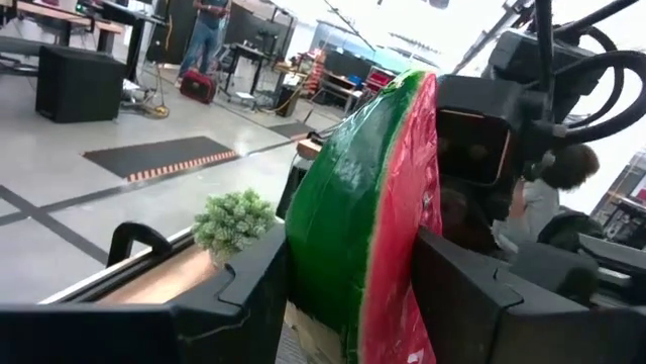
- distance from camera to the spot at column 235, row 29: 5.1 m
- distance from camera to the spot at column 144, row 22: 3.7 m
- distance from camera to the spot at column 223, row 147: 3.7 m
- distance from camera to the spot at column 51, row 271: 1.5 m
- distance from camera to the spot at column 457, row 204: 0.2 m
